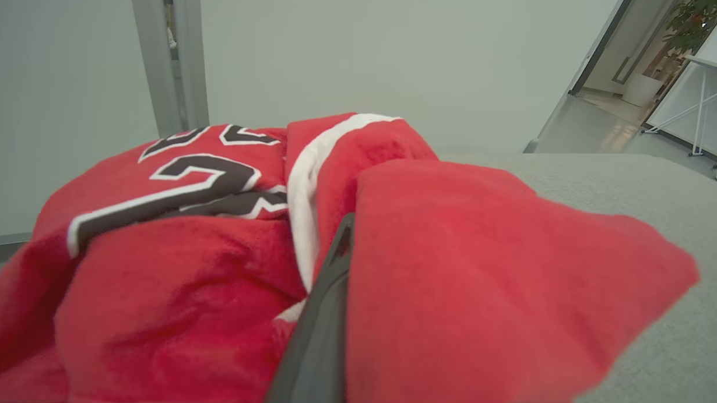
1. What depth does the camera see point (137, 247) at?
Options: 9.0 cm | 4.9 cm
9.0 cm
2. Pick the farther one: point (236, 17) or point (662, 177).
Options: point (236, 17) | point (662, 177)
point (662, 177)
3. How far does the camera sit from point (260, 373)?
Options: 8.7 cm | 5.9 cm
8.7 cm
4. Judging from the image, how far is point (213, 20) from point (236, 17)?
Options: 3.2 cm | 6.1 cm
3.2 cm
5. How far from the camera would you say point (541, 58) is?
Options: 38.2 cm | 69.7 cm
69.7 cm
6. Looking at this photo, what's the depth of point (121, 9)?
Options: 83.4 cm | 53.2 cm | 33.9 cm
33.9 cm
